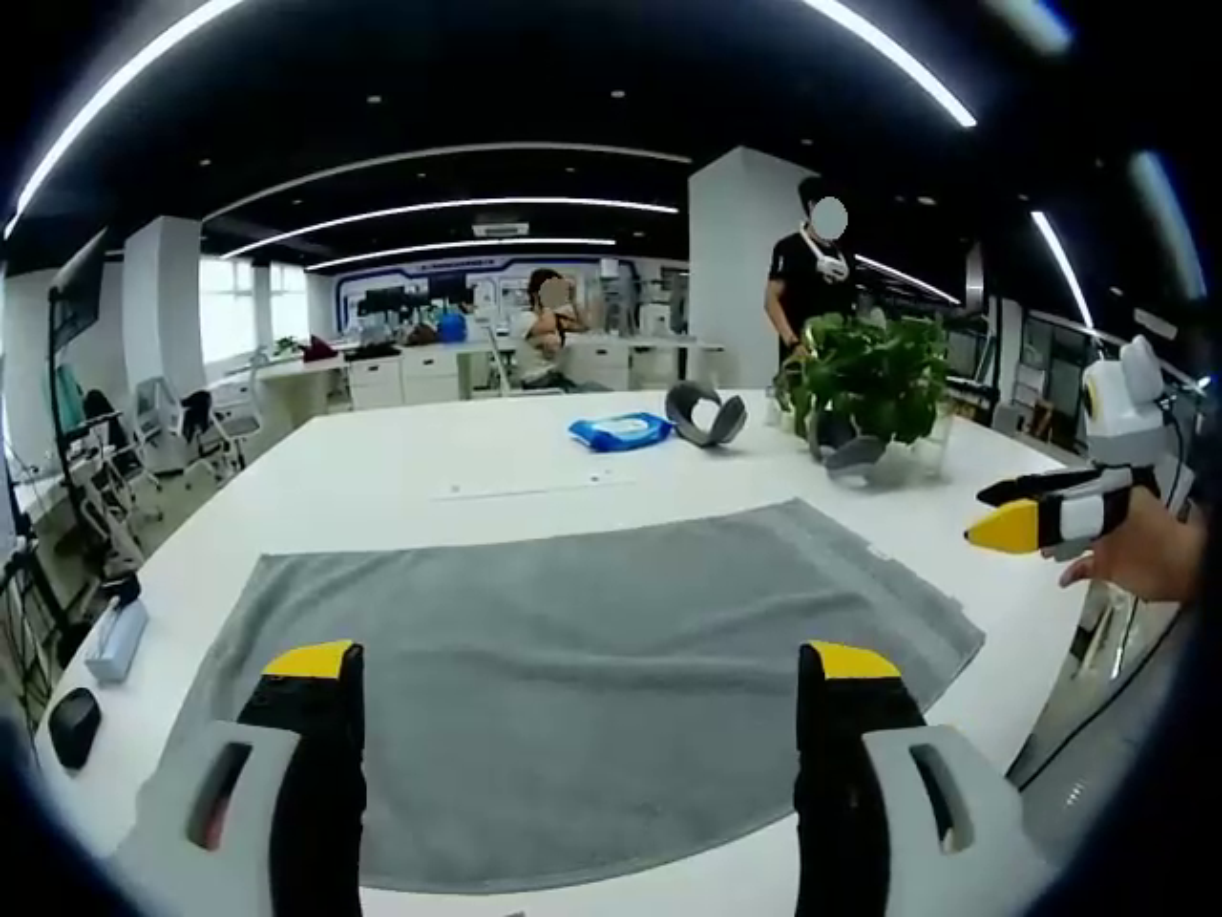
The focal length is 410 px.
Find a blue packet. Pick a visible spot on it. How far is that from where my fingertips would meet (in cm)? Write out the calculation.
Where the fingertips would meet: at (586, 621), depth ~ 12.4 cm
Blue packet: at (631, 430), depth ~ 73.7 cm
Ahead = object depth - fingertip depth = 73.7 - 12.4 = 61.3 cm
Right of the fingertips ~ 6.9 cm
Down from the fingertips ~ -11.2 cm
Straight-line distance = sqrt(ahead**2 + right**2 + down**2) = sqrt(61.3**2 + 6.9**2 + (-11.2)**2) = 62.7 cm
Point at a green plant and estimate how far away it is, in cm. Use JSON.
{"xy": [871, 373], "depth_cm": 57.8}
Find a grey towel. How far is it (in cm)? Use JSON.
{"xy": [579, 698], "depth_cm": 24.3}
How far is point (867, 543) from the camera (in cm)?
41.1
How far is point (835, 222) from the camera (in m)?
1.281
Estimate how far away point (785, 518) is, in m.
0.477
